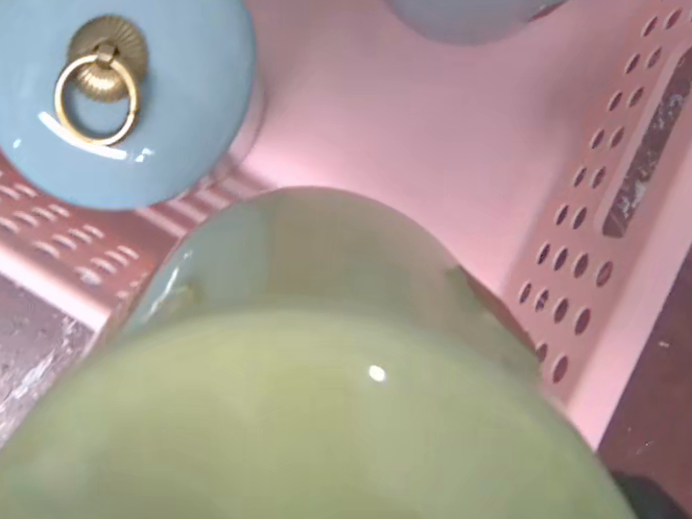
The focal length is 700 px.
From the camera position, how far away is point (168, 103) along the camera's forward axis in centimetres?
18.6

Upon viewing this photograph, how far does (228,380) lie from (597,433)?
0.167 meters

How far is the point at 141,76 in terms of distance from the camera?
181 mm

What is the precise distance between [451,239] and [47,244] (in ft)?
0.498

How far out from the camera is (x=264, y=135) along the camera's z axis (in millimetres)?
279

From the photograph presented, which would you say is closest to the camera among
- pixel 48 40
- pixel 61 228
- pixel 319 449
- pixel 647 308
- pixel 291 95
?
pixel 319 449

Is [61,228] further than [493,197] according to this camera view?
No

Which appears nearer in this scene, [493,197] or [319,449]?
[319,449]

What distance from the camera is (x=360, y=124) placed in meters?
0.281

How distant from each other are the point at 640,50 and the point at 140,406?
0.814ft

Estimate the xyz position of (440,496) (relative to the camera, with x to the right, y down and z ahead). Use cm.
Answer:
(0.8, 2.0, 7.3)

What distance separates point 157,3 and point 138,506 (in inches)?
5.73

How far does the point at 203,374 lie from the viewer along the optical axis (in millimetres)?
71

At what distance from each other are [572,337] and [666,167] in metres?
0.055

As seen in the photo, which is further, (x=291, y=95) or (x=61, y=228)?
(x=291, y=95)

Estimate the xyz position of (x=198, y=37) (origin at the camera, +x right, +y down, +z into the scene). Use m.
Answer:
(-0.041, -0.058, 0.186)

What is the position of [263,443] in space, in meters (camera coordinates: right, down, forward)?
(-0.008, 0.016, 0.071)

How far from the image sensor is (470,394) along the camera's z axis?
74mm

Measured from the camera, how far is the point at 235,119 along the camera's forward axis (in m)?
0.195

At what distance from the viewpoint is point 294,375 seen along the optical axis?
72mm

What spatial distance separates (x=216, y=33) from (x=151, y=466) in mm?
141

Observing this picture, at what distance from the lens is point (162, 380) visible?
0.071 metres

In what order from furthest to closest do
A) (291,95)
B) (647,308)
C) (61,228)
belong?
(291,95) → (61,228) → (647,308)
